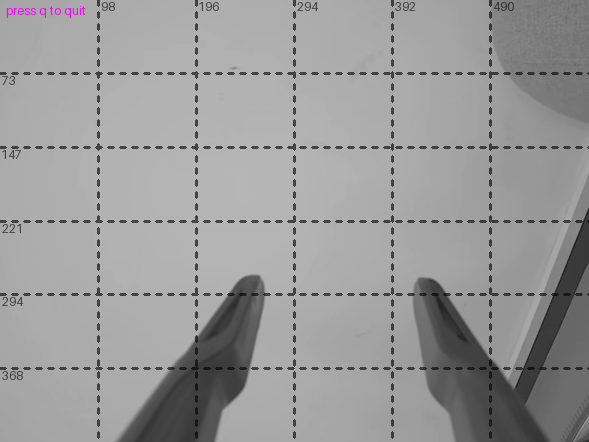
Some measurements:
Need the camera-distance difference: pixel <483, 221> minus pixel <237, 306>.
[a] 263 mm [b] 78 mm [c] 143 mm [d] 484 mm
d
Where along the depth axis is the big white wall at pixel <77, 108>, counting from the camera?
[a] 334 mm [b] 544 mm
b
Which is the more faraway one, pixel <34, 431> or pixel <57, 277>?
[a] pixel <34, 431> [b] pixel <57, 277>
a
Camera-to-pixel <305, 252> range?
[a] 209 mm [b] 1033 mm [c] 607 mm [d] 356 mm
c
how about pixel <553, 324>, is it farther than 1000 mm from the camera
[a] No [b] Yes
a
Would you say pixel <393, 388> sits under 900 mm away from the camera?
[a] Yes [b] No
a
